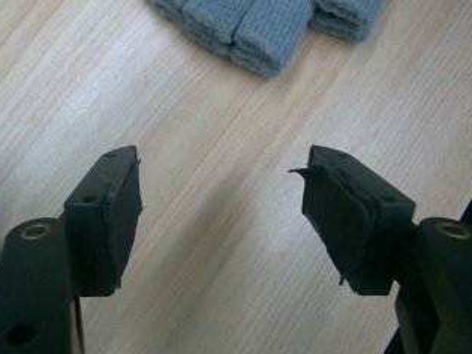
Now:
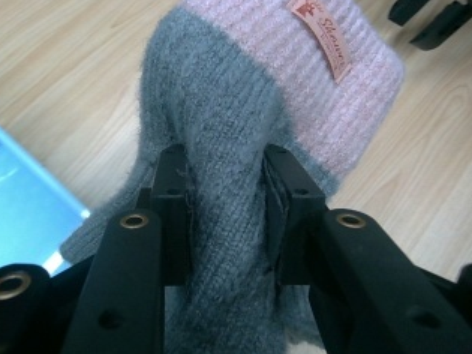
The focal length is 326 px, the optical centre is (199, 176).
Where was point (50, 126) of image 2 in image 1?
out of view
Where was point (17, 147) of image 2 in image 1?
out of view
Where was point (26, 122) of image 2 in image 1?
out of view
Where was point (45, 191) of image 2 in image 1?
out of view
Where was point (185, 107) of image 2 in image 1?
moved
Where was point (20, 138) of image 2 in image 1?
out of view
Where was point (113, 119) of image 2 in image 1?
out of view
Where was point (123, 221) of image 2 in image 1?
on the gripper
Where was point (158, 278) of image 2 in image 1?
on the gripper
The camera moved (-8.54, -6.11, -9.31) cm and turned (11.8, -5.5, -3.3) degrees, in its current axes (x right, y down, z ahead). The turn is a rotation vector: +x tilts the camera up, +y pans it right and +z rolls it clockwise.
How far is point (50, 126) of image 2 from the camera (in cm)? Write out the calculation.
Same point in image 1: out of view, so can't triangulate
Depth ≈ 29.0 cm
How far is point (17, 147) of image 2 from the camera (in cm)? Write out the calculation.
Same point in image 1: out of view, so can't triangulate
Depth ≈ 18.9 cm
